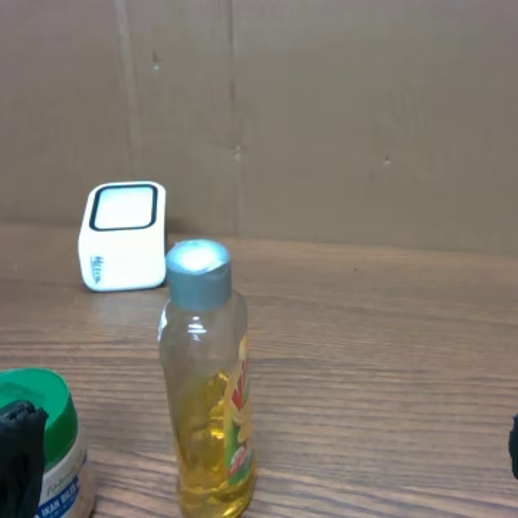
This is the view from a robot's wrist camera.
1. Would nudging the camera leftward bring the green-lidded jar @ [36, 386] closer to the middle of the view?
Yes.
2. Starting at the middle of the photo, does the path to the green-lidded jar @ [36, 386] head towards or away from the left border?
Towards.
